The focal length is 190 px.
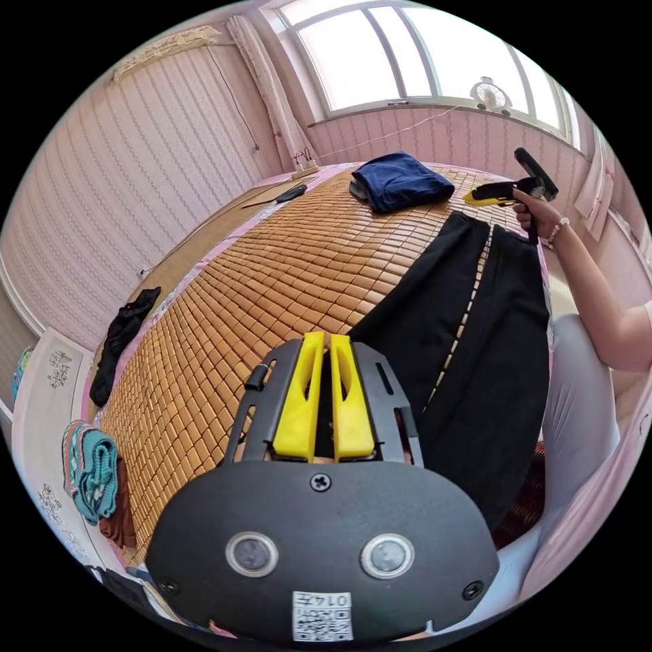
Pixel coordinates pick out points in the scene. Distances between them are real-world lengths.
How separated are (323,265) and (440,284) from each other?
304 mm

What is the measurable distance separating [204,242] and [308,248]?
107.4 cm

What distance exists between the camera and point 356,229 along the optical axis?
0.566 m

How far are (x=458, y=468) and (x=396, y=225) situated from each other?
61.7cm

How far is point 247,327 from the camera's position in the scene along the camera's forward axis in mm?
462

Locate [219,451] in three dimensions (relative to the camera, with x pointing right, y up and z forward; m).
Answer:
(-0.216, -0.231, 0.295)

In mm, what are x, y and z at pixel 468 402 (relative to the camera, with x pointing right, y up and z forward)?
(204, -100, 225)

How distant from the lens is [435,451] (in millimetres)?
206

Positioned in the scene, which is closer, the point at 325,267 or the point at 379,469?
the point at 379,469

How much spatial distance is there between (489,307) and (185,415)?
70.1cm

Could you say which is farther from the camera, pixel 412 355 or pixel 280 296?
pixel 280 296

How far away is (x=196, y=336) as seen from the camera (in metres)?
0.513

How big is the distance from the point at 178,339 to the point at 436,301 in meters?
0.762

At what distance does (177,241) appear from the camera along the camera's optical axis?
161.5 cm

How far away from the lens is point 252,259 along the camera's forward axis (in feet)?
2.149

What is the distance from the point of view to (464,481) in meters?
0.170

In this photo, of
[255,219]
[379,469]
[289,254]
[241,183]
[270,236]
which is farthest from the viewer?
[241,183]

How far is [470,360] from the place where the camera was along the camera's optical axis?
251 mm

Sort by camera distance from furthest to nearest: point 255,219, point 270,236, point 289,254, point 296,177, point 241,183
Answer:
point 241,183, point 296,177, point 255,219, point 270,236, point 289,254

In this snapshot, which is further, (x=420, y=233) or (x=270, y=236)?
(x=270, y=236)

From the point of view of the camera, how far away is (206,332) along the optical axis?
1.664 ft

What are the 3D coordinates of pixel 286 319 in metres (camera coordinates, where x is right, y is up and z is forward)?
(-0.099, 0.032, 0.437)

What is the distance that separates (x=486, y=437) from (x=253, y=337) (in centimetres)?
49.1
